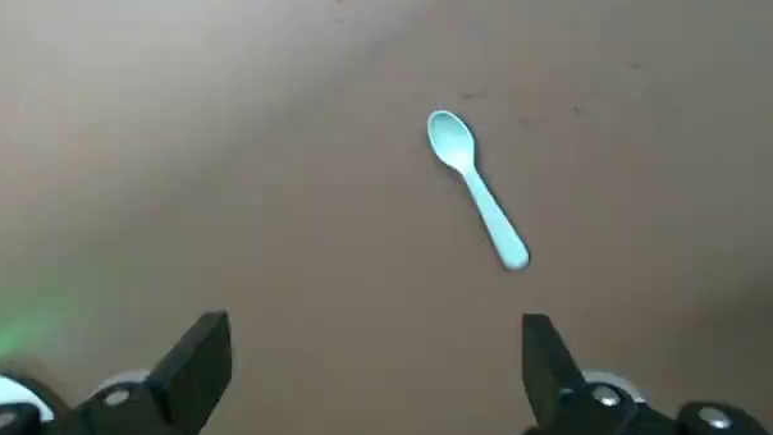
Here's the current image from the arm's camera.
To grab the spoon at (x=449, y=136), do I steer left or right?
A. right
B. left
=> A.
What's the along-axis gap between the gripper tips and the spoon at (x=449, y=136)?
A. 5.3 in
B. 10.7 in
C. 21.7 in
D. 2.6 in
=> B.
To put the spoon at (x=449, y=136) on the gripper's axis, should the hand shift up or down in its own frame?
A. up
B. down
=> A.
